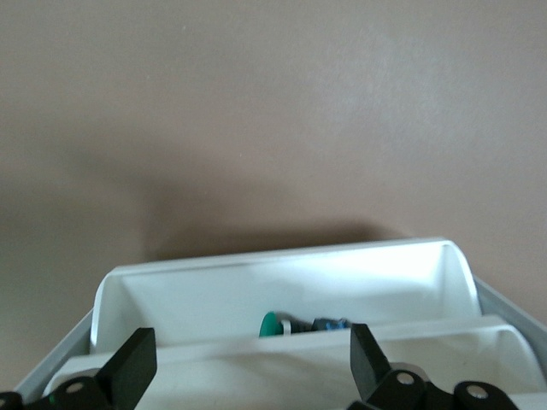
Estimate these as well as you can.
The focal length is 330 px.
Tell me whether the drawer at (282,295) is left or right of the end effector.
right
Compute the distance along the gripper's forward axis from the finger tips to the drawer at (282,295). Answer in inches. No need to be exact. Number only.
3
